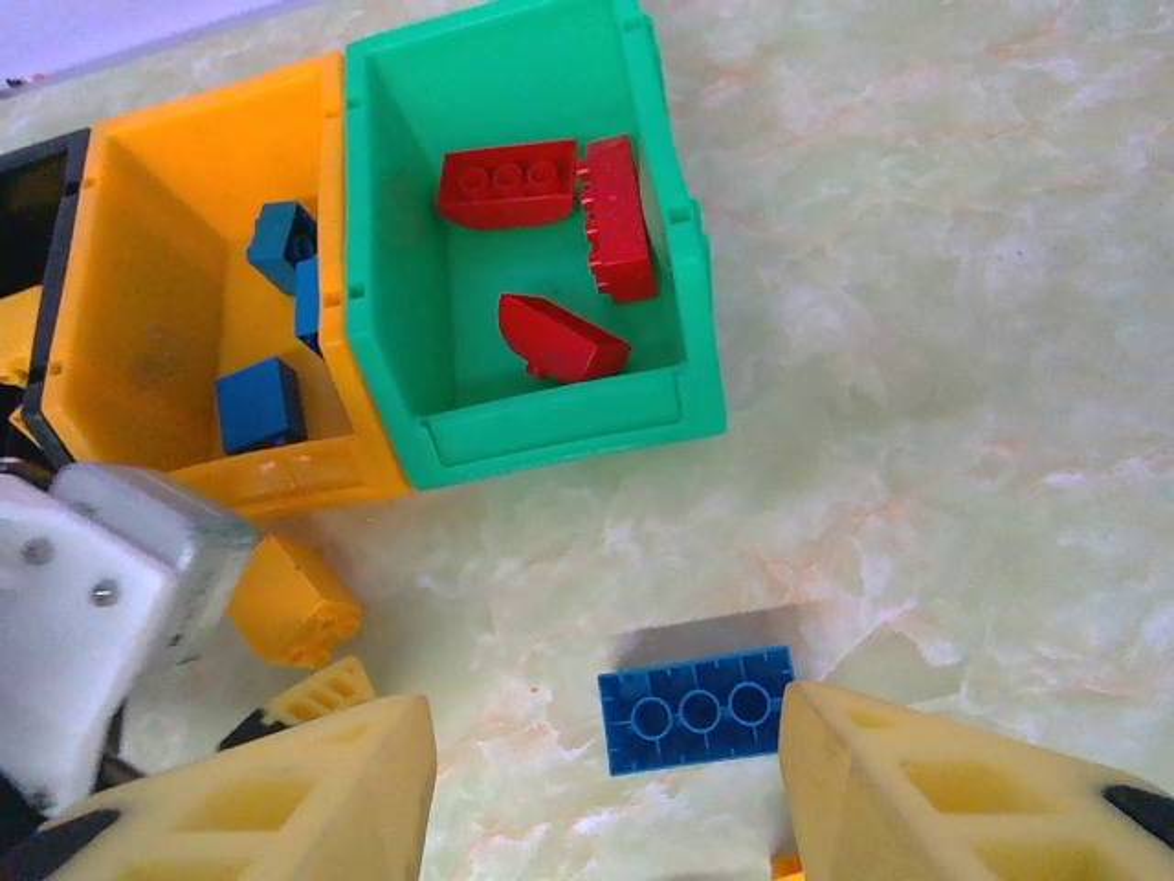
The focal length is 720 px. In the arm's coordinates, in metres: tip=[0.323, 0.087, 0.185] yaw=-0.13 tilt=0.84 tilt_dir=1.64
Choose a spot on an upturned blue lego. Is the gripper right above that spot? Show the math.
Upturned blue lego: at (697, 705)
Where the gripper would land: (710, 727)
Offset right in the image: about -0.004 m
Offset up in the image: about 0.008 m
Image right, in the arm's axes = (cos(yaw), sin(yaw)) = (cos(-0.13), sin(-0.13)) = (0.992, -0.130)
Image up, in the arm's axes = (-sin(yaw), cos(yaw)) = (0.130, 0.992)
Move = offset right * image right + offset up * image up = -0.004 * (0.992, -0.130) + 0.008 * (0.130, 0.992) = (-0.003, 0.008) m
Goal = tip + move = (0.323, 0.087) + (-0.003, 0.008) = (0.320, 0.095) m
Length of the move = sqrt((-0.003)^2 + 0.008^2) = 0.009 m
Lined up (within 0.02 m)? 0.009 < 0.02, so yes
